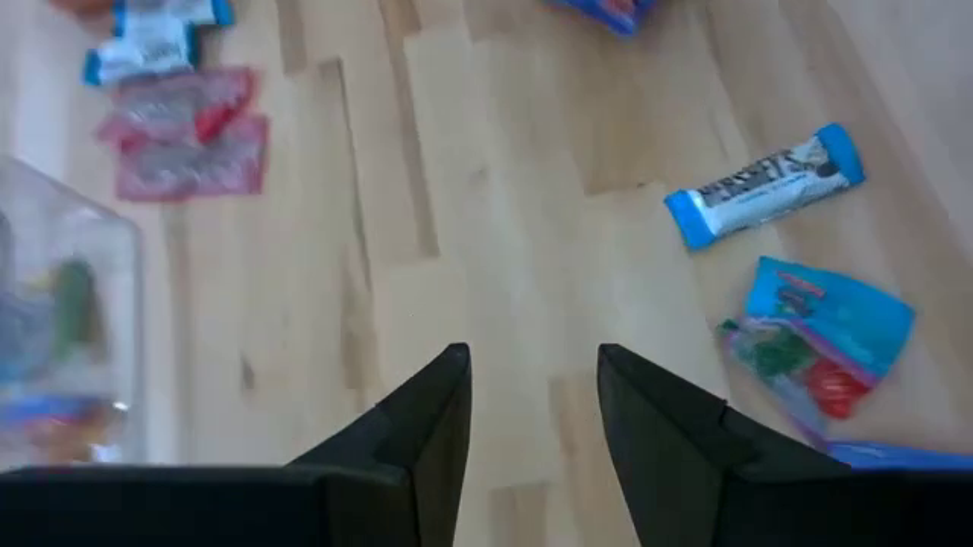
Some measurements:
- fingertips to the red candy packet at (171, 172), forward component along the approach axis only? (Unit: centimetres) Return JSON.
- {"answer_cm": 23.4}
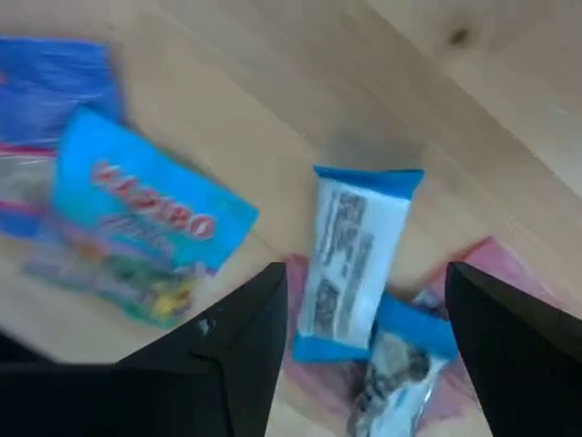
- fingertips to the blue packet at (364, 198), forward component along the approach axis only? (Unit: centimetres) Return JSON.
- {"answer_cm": 2.2}
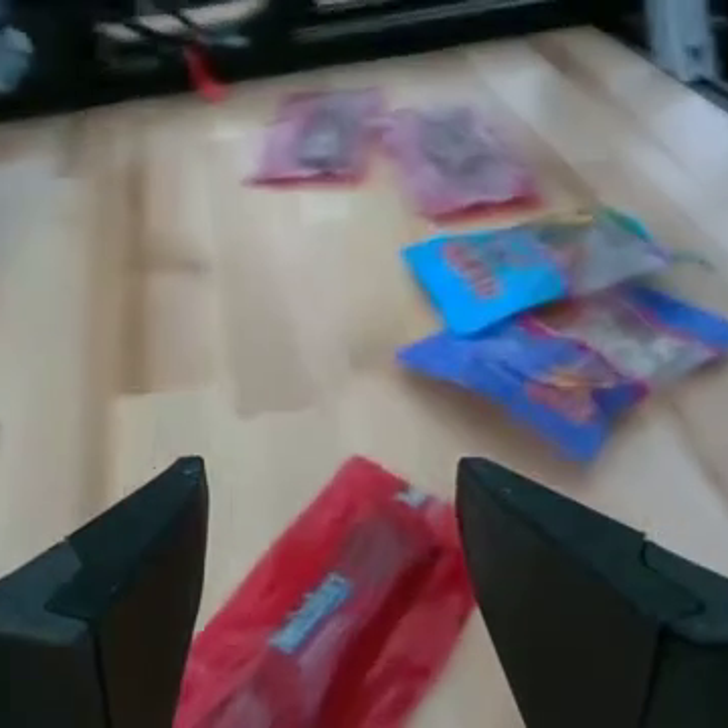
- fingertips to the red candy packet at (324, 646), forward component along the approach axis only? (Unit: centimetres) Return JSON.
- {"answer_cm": 3.4}
